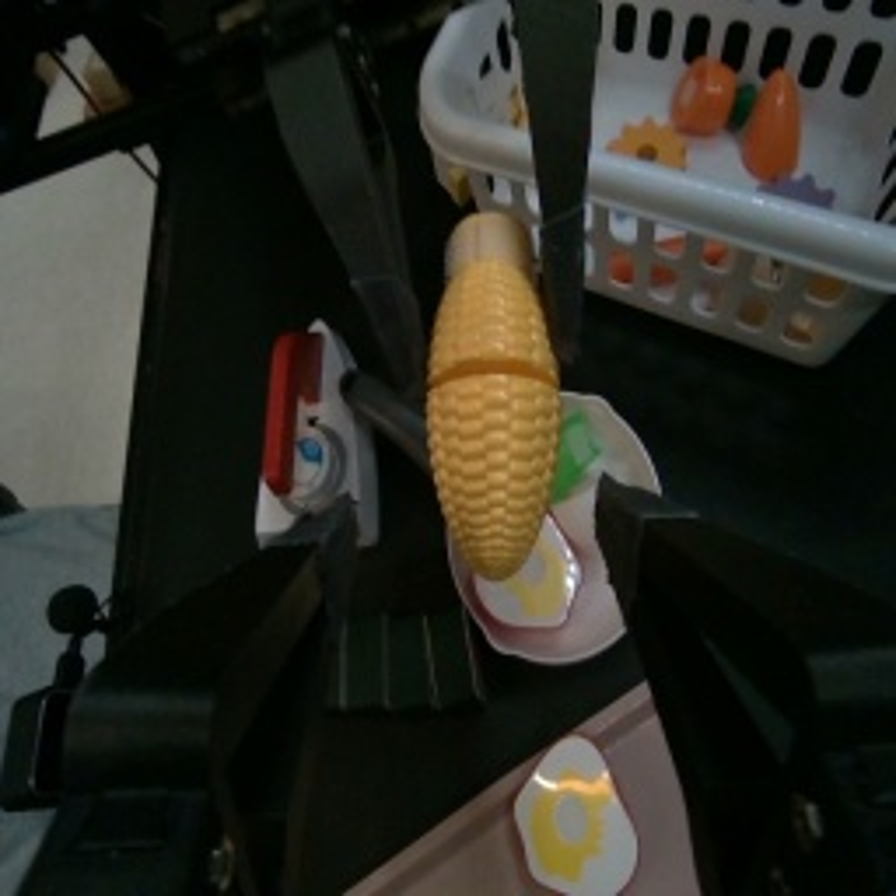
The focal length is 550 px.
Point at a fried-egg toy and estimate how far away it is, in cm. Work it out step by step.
Position in the image: (572, 824)
Edges: (518, 834), (623, 807)
Size in pixels = √((623 − 518)² + (834 − 807)²) = 108 px
True size ≈ 5.1 cm
Distance = focal length × true size / size in pixels = 550 × 5.1 / 108 = 26.0 cm
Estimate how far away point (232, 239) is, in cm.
48.9
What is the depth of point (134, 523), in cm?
39.7
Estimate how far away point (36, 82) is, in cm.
58.4
